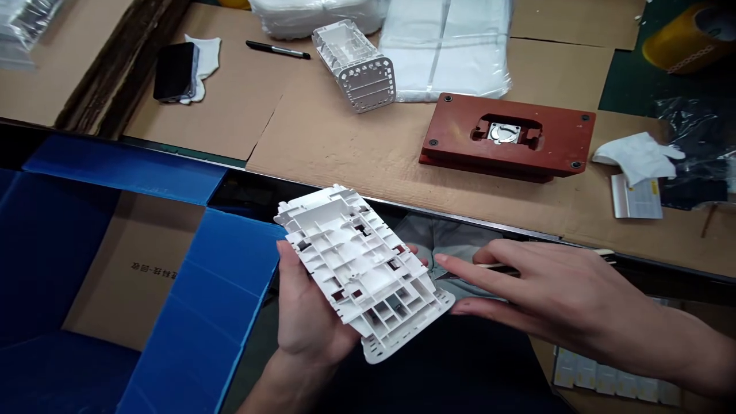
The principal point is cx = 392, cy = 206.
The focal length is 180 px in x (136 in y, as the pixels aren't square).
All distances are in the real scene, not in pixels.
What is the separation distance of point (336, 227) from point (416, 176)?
0.610 ft

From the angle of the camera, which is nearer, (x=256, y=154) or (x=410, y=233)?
(x=256, y=154)

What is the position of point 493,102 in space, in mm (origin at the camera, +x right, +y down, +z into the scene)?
(139, -189, 253)

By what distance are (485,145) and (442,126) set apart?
0.069 m

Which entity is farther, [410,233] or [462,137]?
[410,233]

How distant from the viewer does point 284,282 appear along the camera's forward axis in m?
0.145

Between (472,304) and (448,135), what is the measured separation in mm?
254

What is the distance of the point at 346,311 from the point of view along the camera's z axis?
0.460 feet

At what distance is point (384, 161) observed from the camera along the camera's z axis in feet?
1.042

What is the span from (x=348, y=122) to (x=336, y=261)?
0.313 metres

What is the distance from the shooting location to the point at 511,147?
24.2 cm

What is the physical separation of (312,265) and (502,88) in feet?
1.415

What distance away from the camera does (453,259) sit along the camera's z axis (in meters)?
0.155

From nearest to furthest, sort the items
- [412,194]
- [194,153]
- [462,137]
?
[462,137], [412,194], [194,153]

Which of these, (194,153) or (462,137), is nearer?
(462,137)

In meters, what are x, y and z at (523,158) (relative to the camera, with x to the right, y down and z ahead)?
(0.172, -0.084, 0.241)

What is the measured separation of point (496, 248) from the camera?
14.2cm

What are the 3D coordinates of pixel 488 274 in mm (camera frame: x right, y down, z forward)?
(70, 65, 133)

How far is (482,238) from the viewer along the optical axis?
1.172 feet

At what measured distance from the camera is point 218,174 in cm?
37.1

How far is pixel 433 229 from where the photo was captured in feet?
1.389

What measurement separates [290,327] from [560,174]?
36.7cm

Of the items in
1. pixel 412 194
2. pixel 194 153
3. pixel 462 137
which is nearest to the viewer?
pixel 462 137
